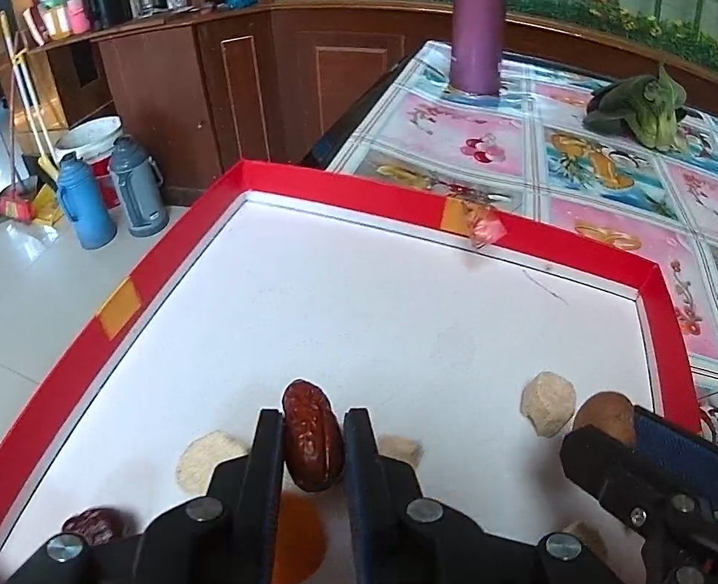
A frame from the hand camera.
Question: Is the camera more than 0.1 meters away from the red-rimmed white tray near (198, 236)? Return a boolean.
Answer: True

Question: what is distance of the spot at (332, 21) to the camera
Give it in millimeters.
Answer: 1189 millimeters

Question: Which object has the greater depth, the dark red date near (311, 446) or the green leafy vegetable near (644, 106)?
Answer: The green leafy vegetable

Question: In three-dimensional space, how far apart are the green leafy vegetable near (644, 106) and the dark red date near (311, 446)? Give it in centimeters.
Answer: 47.2 centimeters

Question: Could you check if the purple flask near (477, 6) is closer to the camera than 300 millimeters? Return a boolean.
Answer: False

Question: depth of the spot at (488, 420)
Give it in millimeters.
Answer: 178 millimeters

